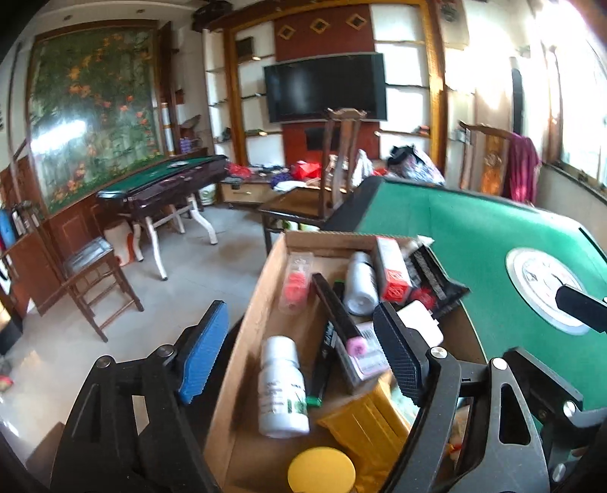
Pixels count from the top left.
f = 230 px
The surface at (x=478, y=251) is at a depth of 0.33 metres.
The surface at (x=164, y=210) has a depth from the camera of 1.84 metres.
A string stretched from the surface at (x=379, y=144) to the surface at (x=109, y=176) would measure 3.00 metres.
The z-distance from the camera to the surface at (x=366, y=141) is 2.10 metres.
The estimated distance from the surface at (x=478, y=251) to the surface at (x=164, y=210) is 2.18 metres.
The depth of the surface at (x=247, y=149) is 2.71 metres.
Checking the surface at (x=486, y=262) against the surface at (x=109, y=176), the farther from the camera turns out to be the surface at (x=109, y=176).
